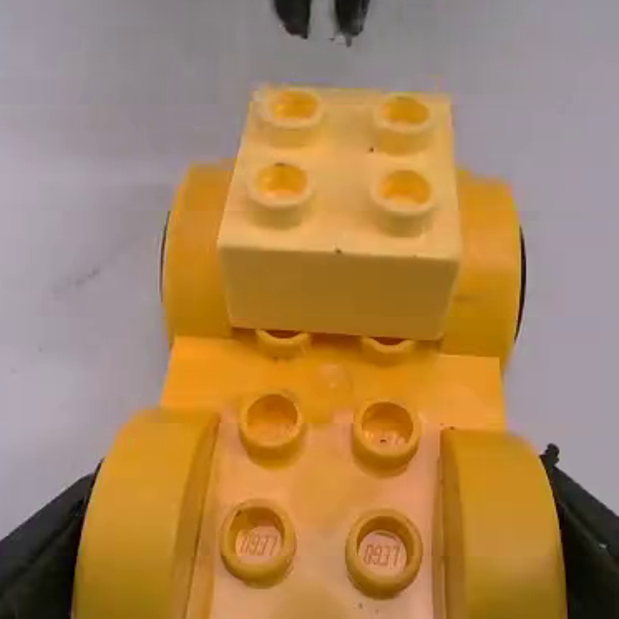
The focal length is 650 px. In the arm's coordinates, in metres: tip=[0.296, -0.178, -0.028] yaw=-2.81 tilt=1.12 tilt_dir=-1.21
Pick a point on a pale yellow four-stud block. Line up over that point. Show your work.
Pale yellow four-stud block: pixel (341, 294)
Spot straight below the gripper: (318, 505)
Error right in the image ≈ 0.005 m
Error up in the image ≈ 0.021 m
Image right, in the arm's axes = (cos(yaw), sin(yaw)) = (cos(-2.81), sin(-2.81)) = (-0.946, -0.326)
Image up, in the arm's axes = (-sin(yaw), cos(yaw)) = (0.326, -0.946)
Move = error right × image right + error up × image up = 0.005 × (-0.946, -0.326) + 0.021 × (0.326, -0.946) = (0.002, -0.021) m
Goal = tip + move = (0.296, -0.178) + (0.002, -0.021) = (0.298, -0.199) m
Distance to move = √(0.002² + (-0.021)²) = 0.021 m
Lined up before moving (within 0.02 m)? 0.021 ≥ 0.02, so no
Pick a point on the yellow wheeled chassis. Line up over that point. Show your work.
Yellow wheeled chassis: pixel (151, 545)
Spot straight below the gripper: (318, 505)
Error right in the image ≈ -0.018 m
Error up in the image ≈ -0.011 m
Image right, in the arm's axes = (cos(yaw), sin(yaw)) = (cos(-2.81), sin(-2.81)) = (-0.946, -0.326)
Image up, in the arm's axes = (-sin(yaw), cos(yaw)) = (0.326, -0.946)
Move = error right × image right + error up × image up = -0.018 × (-0.946, -0.326) + (-0.011) × (0.326, -0.946) = (0.013, 0.016) m
Goal = tip + move = (0.296, -0.178) + (0.013, 0.016) = (0.309, -0.162) m
Distance to move = √(0.013² + 0.016²) = 0.021 m
Lined up before moving (within 0.02 m)? 0.021 ≥ 0.02, so no
